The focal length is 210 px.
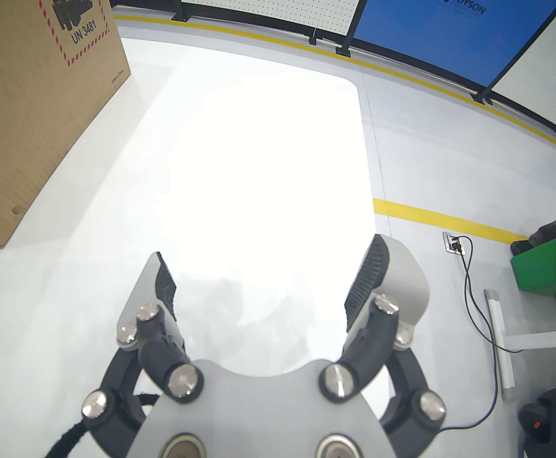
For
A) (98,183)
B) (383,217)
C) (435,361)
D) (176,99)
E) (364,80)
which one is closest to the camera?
(98,183)

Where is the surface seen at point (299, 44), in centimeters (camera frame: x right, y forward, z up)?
(31.7, 176.2, 171.7)

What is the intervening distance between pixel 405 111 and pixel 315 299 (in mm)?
1993

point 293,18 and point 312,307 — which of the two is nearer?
point 312,307

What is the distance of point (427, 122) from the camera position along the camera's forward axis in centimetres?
152.4

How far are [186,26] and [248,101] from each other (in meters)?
2.18

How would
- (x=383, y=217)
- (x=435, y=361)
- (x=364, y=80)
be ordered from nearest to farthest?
(x=435, y=361)
(x=383, y=217)
(x=364, y=80)

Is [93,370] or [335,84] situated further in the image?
[335,84]

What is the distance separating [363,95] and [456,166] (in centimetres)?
85.8

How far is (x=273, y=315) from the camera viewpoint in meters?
0.20

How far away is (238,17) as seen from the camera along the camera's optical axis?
1.74 metres

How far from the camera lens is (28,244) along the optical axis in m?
0.20

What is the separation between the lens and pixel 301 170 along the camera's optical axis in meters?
0.27

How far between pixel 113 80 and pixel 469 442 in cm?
147.6

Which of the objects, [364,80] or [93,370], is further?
[364,80]

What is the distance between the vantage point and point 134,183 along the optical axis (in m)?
0.23

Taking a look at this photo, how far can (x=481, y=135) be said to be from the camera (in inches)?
63.25

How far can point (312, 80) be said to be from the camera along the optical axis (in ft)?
1.17

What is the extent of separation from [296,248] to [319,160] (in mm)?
136

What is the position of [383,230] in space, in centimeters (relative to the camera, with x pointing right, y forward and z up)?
(57.4, 100.0, 1.1)

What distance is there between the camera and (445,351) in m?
0.79

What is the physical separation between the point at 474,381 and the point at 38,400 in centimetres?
130.6

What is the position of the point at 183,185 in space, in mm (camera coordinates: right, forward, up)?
(-95, 239, 54)
